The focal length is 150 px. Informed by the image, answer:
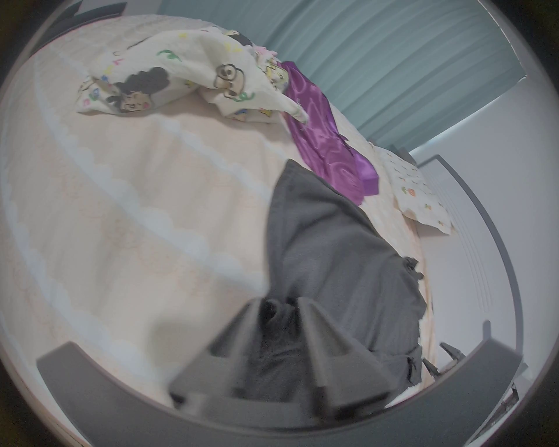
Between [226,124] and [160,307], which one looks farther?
[226,124]

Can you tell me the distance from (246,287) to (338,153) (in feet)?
0.725

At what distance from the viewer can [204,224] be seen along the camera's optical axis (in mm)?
98

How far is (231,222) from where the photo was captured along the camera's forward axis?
111 millimetres

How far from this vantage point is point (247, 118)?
164mm

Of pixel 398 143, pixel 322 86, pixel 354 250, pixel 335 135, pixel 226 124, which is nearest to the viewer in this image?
pixel 226 124

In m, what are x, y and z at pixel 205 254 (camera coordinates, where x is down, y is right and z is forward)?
(0.020, -0.047, 0.091)

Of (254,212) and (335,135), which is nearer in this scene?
(254,212)

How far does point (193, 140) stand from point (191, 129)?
17mm

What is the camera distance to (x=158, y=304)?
64 millimetres

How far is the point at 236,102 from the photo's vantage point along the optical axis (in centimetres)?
12.5

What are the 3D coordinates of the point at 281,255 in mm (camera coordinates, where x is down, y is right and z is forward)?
(25, 2, 118)

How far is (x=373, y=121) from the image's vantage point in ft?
3.545

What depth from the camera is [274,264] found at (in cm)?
11.1

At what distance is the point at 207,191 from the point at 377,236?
27.7cm

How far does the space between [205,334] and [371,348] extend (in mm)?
189

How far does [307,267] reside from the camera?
0.416 ft

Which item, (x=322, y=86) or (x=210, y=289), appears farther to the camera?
(x=322, y=86)

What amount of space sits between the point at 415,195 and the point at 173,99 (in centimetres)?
87.5

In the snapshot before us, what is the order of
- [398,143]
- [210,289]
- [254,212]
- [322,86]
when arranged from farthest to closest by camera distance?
[398,143] → [322,86] → [254,212] → [210,289]

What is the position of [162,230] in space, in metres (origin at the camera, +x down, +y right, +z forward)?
(0.004, -0.073, 0.080)

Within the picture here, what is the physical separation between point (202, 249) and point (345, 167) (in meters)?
0.224

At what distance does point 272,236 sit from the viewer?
4.69 inches
